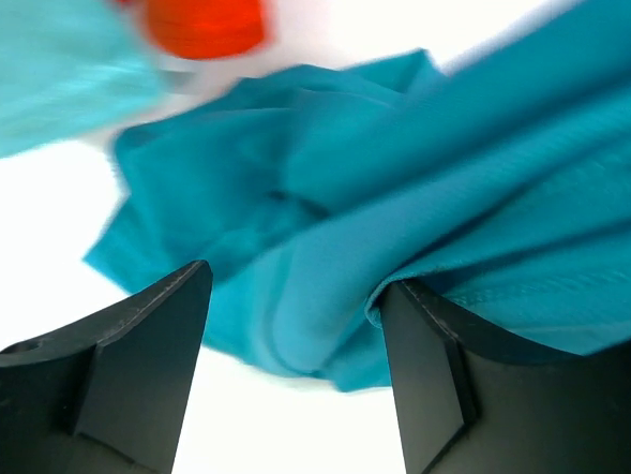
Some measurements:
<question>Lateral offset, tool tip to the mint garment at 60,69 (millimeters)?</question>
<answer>Left by 63mm.</answer>
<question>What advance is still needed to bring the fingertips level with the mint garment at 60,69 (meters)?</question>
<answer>Around 0.023m.</answer>
